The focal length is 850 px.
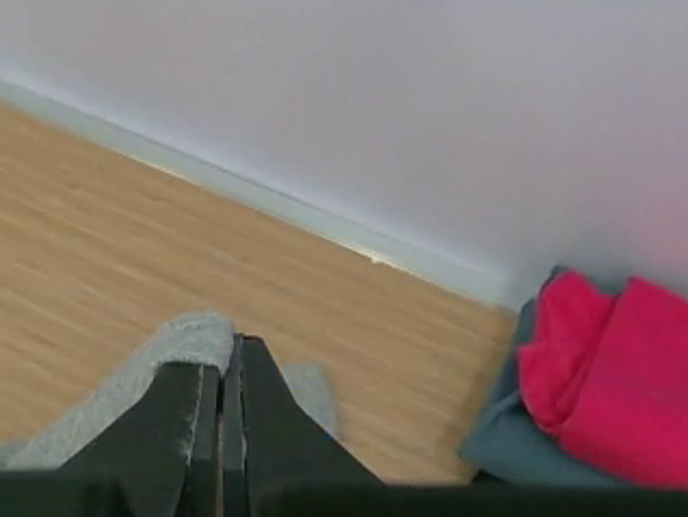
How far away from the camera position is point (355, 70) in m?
0.617

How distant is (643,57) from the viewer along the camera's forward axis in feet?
1.732

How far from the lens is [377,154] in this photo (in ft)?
2.198

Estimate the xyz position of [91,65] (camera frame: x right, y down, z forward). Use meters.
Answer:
(-0.220, -0.169, 0.718)

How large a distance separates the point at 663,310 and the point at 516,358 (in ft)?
0.350

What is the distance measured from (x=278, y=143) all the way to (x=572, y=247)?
9.64 inches

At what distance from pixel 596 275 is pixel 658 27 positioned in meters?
0.222

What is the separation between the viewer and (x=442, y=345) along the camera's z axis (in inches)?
26.64

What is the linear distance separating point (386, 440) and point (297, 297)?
135 millimetres

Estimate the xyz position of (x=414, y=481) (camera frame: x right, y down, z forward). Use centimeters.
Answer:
(4.8, 15.6, 60.6)

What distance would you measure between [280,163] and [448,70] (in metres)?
0.187

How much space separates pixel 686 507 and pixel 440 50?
0.564 meters

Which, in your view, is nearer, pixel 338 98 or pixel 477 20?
pixel 477 20

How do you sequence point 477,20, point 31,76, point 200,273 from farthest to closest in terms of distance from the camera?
point 31,76, point 200,273, point 477,20

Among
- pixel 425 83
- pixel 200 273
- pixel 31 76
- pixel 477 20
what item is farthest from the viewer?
pixel 31 76

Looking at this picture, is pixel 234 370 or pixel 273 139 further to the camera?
pixel 273 139

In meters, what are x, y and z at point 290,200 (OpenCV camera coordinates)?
(-0.047, -0.051, 0.738)

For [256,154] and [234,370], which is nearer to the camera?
[234,370]

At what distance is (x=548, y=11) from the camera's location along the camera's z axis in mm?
529

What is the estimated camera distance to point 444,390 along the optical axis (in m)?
0.652

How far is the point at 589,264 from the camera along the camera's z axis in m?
0.672

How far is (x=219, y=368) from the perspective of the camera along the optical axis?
0.121 meters

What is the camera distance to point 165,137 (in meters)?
0.753
